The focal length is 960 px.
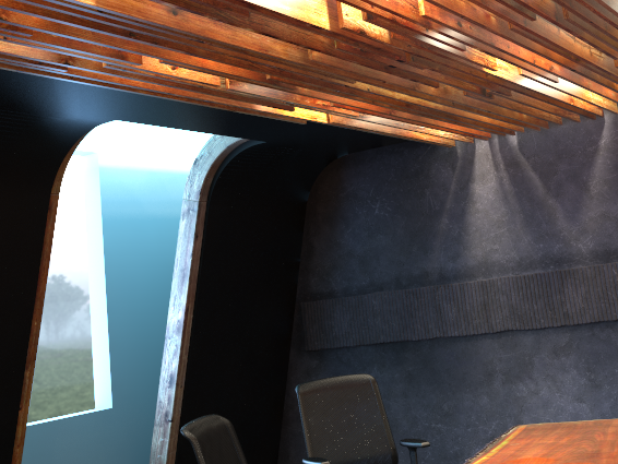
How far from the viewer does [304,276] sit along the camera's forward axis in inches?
375

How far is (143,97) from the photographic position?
5857 mm

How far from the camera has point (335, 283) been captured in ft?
30.6

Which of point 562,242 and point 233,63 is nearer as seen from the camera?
point 233,63

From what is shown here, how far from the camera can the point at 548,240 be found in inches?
324

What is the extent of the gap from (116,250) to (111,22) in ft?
16.9

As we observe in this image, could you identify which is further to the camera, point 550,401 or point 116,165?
point 116,165

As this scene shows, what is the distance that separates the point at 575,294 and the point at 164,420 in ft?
11.6

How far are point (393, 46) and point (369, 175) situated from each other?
4.34 m

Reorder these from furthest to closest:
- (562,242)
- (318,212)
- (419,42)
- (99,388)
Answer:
(318,212), (99,388), (562,242), (419,42)

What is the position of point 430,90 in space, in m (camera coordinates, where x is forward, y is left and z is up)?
(6.15, -0.79, 0.91)

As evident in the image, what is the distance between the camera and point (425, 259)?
884 centimetres

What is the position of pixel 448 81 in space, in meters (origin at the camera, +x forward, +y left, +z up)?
(5.87, -0.86, 0.92)

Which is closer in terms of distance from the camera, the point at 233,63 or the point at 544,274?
the point at 233,63

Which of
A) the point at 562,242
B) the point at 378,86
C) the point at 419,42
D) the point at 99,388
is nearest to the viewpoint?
the point at 419,42

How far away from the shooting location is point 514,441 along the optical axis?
5648 mm

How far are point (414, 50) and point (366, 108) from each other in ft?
4.61

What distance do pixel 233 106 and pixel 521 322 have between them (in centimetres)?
367

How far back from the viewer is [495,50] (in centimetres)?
529

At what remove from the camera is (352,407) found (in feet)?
21.1

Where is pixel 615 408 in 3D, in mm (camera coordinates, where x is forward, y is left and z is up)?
(7958, -2442, -1384)

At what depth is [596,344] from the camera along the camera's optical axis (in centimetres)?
802

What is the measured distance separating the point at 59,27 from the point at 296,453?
20.8 feet
